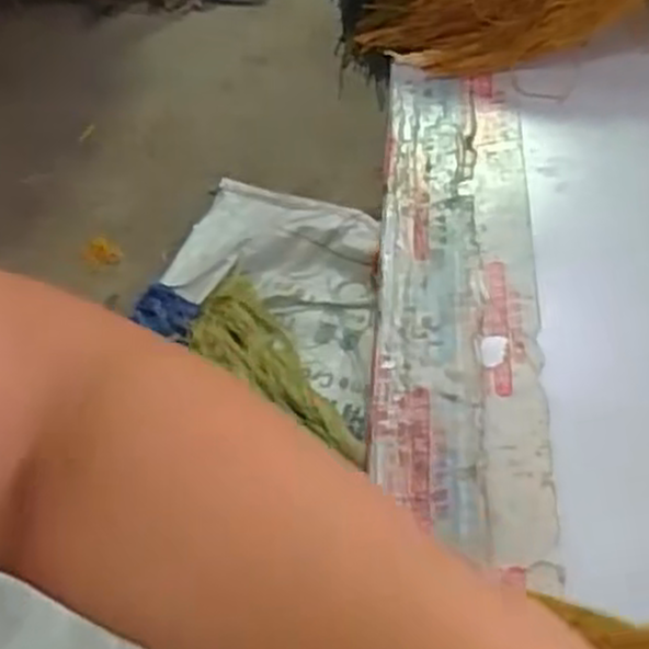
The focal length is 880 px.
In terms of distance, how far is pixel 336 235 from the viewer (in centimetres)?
122.4

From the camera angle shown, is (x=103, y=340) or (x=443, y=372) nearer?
(x=103, y=340)

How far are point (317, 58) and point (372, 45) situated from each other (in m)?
0.869

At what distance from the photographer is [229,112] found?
1468mm

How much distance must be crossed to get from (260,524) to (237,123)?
122.4cm

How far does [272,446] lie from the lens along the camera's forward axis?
0.306m

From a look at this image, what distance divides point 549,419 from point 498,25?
0.261 m

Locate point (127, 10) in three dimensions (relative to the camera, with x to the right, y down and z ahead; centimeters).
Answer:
(-36.9, -59.1, 164.5)

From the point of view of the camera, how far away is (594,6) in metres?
0.508

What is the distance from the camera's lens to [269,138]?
4.645ft

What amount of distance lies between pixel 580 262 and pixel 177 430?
0.783 feet

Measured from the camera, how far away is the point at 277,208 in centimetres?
130.0

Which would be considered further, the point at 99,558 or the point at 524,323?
the point at 524,323

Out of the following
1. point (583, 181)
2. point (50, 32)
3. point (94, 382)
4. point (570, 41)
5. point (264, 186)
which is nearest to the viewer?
point (94, 382)

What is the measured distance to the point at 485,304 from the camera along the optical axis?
452mm

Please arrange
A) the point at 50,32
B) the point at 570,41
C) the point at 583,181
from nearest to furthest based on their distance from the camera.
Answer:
1. the point at 583,181
2. the point at 570,41
3. the point at 50,32

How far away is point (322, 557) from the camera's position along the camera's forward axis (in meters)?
0.303

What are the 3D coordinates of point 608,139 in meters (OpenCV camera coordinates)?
(0.168, -0.108, 0.496)

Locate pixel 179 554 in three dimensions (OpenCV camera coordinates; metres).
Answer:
(-0.045, 0.072, 0.311)

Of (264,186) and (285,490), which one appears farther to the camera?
(264,186)

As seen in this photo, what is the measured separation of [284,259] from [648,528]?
2.923 ft

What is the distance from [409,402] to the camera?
42.9 centimetres

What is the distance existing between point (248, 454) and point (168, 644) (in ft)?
0.232
